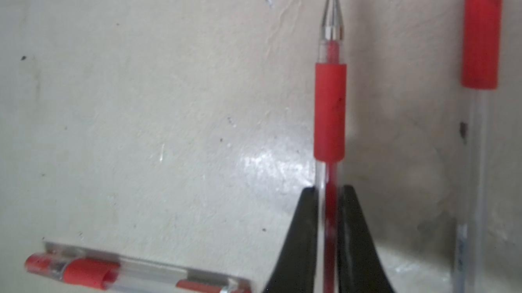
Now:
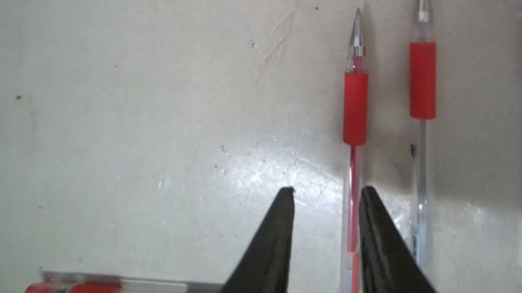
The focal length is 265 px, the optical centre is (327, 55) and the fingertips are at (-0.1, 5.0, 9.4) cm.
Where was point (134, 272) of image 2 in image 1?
[133, 252]
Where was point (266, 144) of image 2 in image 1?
[279, 117]
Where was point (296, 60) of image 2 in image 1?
[317, 17]
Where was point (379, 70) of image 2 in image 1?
[421, 29]
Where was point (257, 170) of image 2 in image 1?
[267, 147]
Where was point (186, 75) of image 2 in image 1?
[191, 35]
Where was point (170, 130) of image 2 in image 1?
[172, 97]
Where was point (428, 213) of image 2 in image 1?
[478, 214]
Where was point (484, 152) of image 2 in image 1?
out of view
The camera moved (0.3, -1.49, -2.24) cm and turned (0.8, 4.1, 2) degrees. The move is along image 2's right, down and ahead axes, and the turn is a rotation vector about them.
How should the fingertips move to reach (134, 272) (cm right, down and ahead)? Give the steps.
Same point in image 1: (133, 252)
Lens distortion: small
Without the rotation = (133, 252) rotated by (-0.8, -4.1, -2) degrees = (108, 277)
Shift in x = 108 - 134 = -26 px
Pixels from centre = 108 - 327 = -219 px
Depth = (focal length * move right - pixels from centre * move ahead) / shift = (265 * 0.3 - (-219) * (-2.24)) / (-26) = (79.5 - 490.56) / (-26) = -411.06 / (-26) = 15.8 cm
Right of the camera ≈ -11.6 cm
Down from the camera ≈ 12.2 cm
Offset = (right, down, depth) - fingertips = (-11.6, 12.2, 15.8) - (-0.1, 5.0, 9.4) = (-11.5, 7.2, 6.4) cm
Between the fingers? no
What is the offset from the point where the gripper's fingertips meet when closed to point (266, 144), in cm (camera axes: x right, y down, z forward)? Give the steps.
Same point in image 1: (279, 117)
Lens distortion: small, but non-square pixels can throw off triangulation
Estimated depth ≈ 13.3 cm
Right of the camera ≈ -3.1 cm
Down from the camera ≈ 4.2 cm
Offset = (right, down, depth) - fingertips = (-3.1, 4.2, 13.3) - (-0.1, 5.0, 9.4) = (-3.0, -0.8, 3.9) cm
Between the fingers? no
